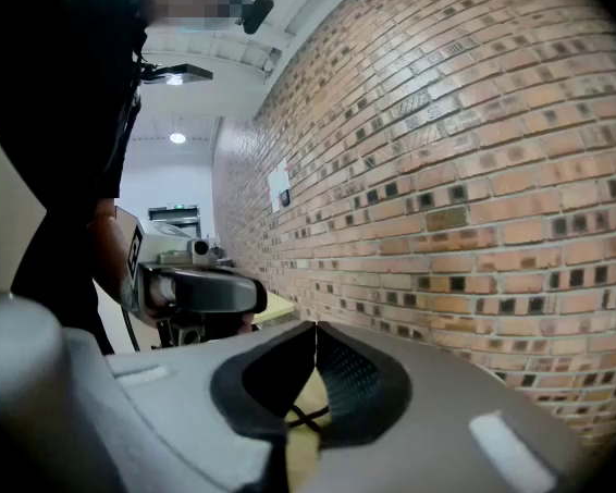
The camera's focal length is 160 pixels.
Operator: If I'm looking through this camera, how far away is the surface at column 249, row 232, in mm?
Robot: about 1762 mm
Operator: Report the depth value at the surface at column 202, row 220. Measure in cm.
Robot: about 474.5 cm
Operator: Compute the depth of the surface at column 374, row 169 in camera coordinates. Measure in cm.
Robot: about 51.2 cm
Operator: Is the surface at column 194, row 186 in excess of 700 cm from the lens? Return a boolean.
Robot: false
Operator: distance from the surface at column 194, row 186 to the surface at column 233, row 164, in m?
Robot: about 3.615 m
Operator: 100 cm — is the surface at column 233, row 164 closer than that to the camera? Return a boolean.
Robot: false
